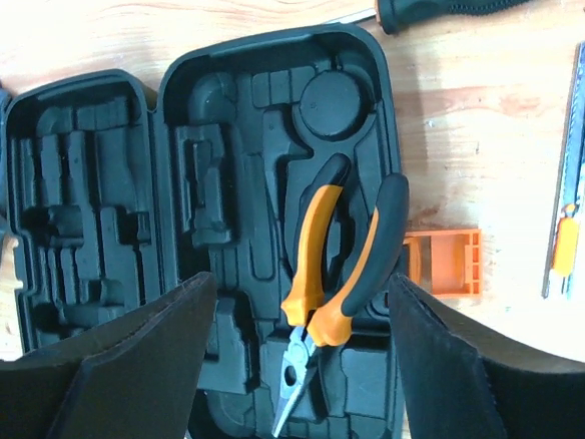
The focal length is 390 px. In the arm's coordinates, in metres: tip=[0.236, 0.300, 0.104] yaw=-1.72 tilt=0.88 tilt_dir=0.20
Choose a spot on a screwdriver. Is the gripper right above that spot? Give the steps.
Screwdriver: at (395, 13)
Spot straight below the gripper: (356, 262)
Error right in the picture: about 0.021 m
Error up in the picture: about 0.129 m
Picture right, in the arm's axes = (cos(yaw), sin(yaw)) = (cos(-1.72), sin(-1.72)) = (-0.149, -0.989)
Picture up, in the arm's axes = (-sin(yaw), cos(yaw)) = (0.989, -0.149)
Move = error right * picture right + error up * picture up = 0.021 * (-0.149, -0.989) + 0.129 * (0.989, -0.149) = (0.124, -0.040) m
Goal = tip + move = (0.236, 0.300) + (0.124, -0.040) = (0.360, 0.260) m
Length of the move = sqrt(0.124^2 + (-0.040)^2) = 0.130 m
Lined up (within 0.02 m)? 0.130 >= 0.02, so no
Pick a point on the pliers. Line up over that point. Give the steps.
Pliers: at (322, 324)
Spot straight below the gripper: (356, 262)
Error right in the picture: about -0.007 m
Error up in the picture: about -0.027 m
Picture right, in the arm's axes = (cos(yaw), sin(yaw)) = (cos(-1.72), sin(-1.72)) = (-0.149, -0.989)
Picture up, in the arm's axes = (-sin(yaw), cos(yaw)) = (0.989, -0.149)
Move = error right * picture right + error up * picture up = -0.007 * (-0.149, -0.989) + (-0.027) * (0.989, -0.149) = (-0.026, 0.011) m
Goal = tip + move = (0.236, 0.300) + (-0.026, 0.011) = (0.210, 0.311) m
Length of the move = sqrt((-0.026)^2 + 0.011^2) = 0.028 m
Lined up before moving (within 0.02 m)? 0.028 >= 0.02, so no
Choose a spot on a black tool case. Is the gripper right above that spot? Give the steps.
Black tool case: at (134, 196)
Spot straight below the gripper: (356, 262)
Error right in the picture: about -0.162 m
Error up in the picture: about 0.038 m
Picture right, in the arm's axes = (cos(yaw), sin(yaw)) = (cos(-1.72), sin(-1.72)) = (-0.149, -0.989)
Picture up, in the arm's axes = (-sin(yaw), cos(yaw)) = (0.989, -0.149)
Move = error right * picture right + error up * picture up = -0.162 * (-0.149, -0.989) + 0.038 * (0.989, -0.149) = (0.062, 0.155) m
Goal = tip + move = (0.236, 0.300) + (0.062, 0.155) = (0.298, 0.455) m
Length of the move = sqrt(0.062^2 + 0.155^2) = 0.167 m
Lined up (within 0.02 m)? 0.167 >= 0.02, so no
